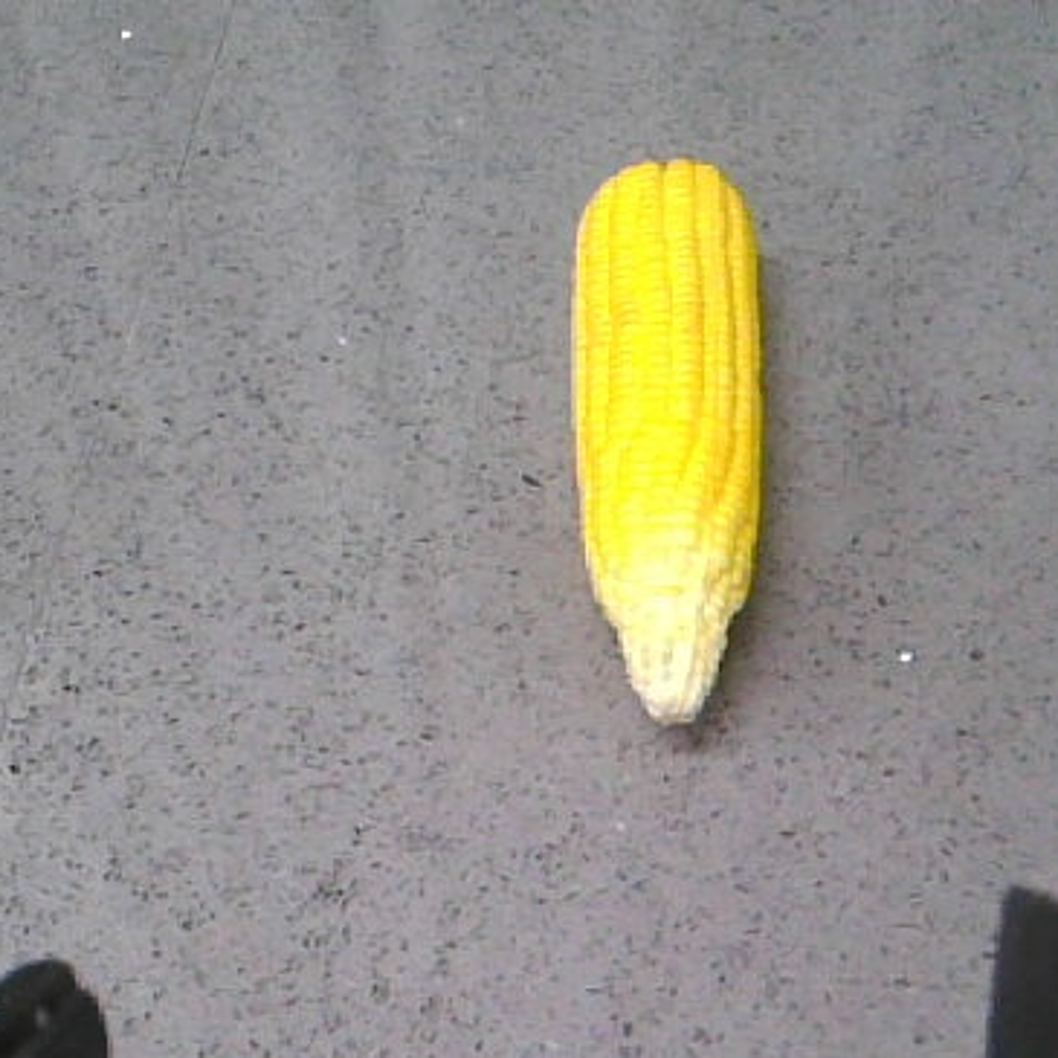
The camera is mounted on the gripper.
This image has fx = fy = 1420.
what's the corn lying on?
it's lying on a gray speckled surface.

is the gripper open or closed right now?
it's open, with its two dark fingers spread wide apart.

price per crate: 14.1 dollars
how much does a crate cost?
14.1 dollars

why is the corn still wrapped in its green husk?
it isn't, the corn has no husk and its yellow kernels are showing.

how wide would u say the corn at (673, 404) is
Best guess: 0.046 metres.

